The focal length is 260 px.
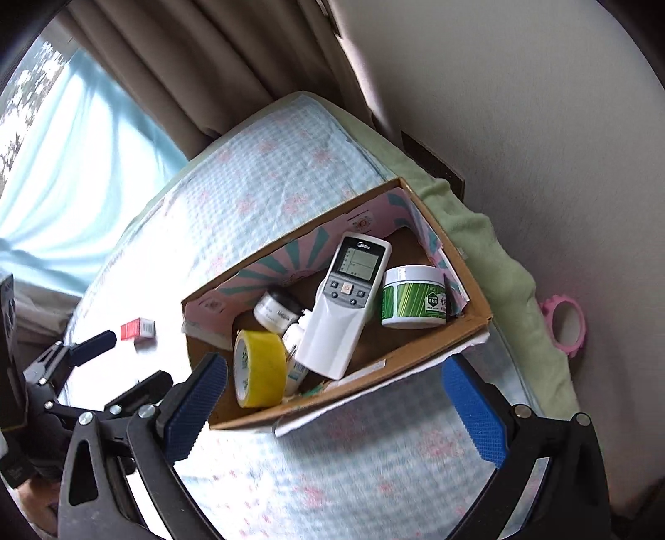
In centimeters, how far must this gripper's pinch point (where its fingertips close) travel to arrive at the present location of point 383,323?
13.5

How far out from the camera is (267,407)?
0.268 m

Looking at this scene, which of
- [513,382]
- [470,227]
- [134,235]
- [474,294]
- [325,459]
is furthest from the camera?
[134,235]

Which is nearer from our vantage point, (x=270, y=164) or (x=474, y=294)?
(x=474, y=294)

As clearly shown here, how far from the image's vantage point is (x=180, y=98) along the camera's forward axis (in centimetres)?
45.4

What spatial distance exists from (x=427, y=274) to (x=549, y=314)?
10.71 inches

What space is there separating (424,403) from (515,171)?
39.4 centimetres

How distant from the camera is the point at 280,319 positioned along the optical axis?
0.303 m

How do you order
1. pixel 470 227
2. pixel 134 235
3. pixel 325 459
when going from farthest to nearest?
pixel 134 235
pixel 470 227
pixel 325 459

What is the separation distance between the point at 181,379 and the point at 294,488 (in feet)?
0.918

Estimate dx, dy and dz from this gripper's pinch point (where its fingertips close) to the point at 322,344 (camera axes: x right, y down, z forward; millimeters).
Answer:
(-13, 28, 132)

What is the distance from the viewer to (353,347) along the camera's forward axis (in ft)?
0.831

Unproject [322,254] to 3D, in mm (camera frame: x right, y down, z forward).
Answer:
(-14, -35, 309)

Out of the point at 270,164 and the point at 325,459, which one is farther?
the point at 270,164

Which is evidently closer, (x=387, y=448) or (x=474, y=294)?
(x=474, y=294)

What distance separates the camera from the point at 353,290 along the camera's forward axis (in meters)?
0.264

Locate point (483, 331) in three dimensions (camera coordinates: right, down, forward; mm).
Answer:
(123, 40, 182)

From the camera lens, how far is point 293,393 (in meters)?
0.286

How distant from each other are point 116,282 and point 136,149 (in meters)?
0.494

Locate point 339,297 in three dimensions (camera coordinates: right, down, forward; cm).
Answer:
(0.6, 1.4, 26.7)

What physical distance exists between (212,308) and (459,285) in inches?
12.20

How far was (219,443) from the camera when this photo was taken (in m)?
0.329

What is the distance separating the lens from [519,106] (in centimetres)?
21.9

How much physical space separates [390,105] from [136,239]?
2.689 ft

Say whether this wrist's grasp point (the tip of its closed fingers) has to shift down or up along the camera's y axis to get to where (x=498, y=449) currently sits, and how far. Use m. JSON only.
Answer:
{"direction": "down", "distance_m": 0.017}

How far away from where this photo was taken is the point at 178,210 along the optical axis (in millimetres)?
531

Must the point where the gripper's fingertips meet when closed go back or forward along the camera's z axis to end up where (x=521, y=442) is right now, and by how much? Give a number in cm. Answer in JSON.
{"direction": "back", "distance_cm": 8.0}
